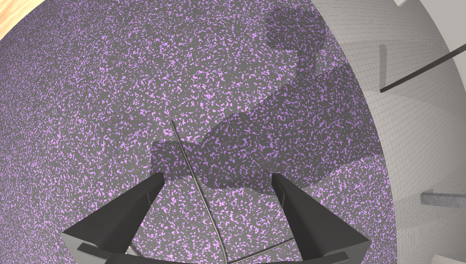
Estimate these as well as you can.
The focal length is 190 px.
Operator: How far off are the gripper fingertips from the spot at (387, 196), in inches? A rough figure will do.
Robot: About 9 inches.
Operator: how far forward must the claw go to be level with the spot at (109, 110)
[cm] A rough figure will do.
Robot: About 3 centimetres.
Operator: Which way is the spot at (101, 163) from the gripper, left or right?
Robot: Left.
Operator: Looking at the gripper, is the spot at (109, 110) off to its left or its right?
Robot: Left.
